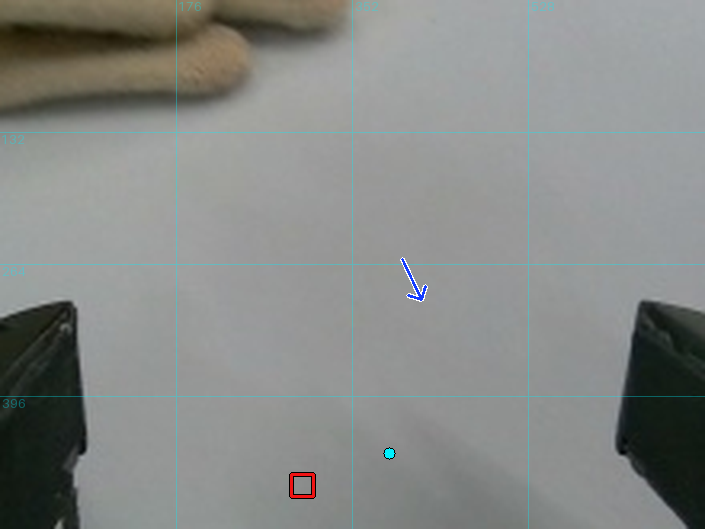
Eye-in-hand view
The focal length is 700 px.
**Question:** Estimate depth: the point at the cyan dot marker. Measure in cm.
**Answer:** 13.7 centimeters.

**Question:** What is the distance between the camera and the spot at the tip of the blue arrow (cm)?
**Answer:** 15.6 centimeters.

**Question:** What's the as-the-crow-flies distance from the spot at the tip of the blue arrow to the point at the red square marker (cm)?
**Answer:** 4.9 centimeters.

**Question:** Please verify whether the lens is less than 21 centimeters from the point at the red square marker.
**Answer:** Yes.

